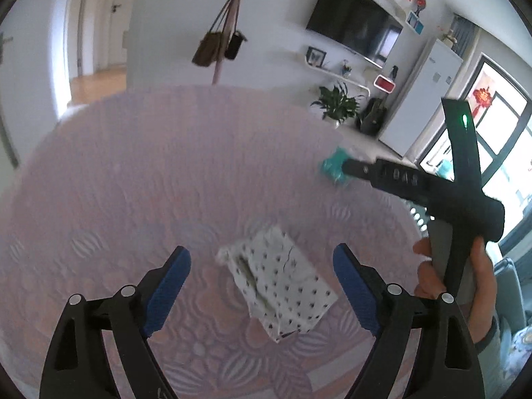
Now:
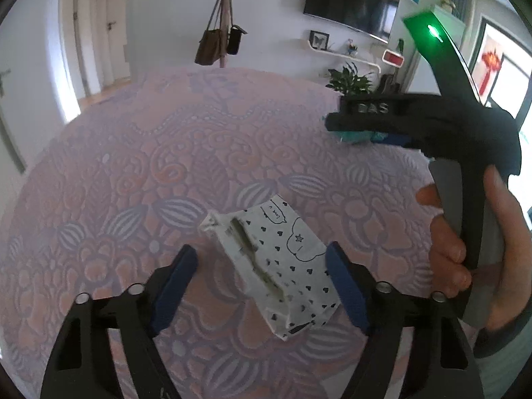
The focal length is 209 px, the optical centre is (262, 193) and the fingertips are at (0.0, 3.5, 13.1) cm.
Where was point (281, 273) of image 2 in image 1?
[277, 292]
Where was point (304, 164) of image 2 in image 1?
[299, 198]
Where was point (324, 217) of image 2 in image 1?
[312, 247]
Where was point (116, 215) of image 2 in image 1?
[133, 230]
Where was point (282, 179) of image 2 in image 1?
[281, 211]
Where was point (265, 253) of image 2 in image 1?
[267, 275]
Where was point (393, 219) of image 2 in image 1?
[366, 252]
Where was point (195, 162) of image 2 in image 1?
[205, 187]
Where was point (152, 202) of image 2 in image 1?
[168, 222]
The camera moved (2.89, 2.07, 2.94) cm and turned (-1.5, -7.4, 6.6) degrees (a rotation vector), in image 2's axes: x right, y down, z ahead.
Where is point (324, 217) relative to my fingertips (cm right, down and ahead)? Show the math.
Same point in image 1: (312, 247)
Lens distortion: small
Without the rotation = (312, 247) rotated by (1.5, 7.4, -6.6) degrees = (347, 235)
Parallax in x = 347 - 324 = 23 px
Pixels from centre = 347 - 262 = 85 px
Depth = (focal length * move right - pixels from centre * move ahead) / parallax = (209 * 2.89 - 85 * 2.94) / 23 = (604.01 - 249.9) / 23 = 354.11 / 23 = 15.4 cm
Right of the camera = (x - centre x) * depth / focal length = (324 - 262) * 15.4 / 209 = 4.6 cm
Down from the camera = (y - centre y) * depth / focal length = (217 - 193) * 15.4 / 209 = 1.8 cm
Offset = (right, down, depth) - fingertips = (4.6, 1.8, 15.4) - (0.0, 3.5, 13.1) = (4.6, -1.7, 2.3) cm
Between the fingers? no
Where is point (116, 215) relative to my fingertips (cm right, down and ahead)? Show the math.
Same point in image 1: (133, 230)
Lens distortion: too large to triangulate
Estimated depth ~ 13.1 cm
Right of the camera ~ -11.2 cm
Down from the camera ~ 1.7 cm
Offset = (right, down, depth) - fingertips = (-11.2, 1.7, 13.1) - (0.0, 3.5, 13.1) = (-11.2, -1.8, 0.0) cm
Between the fingers? no
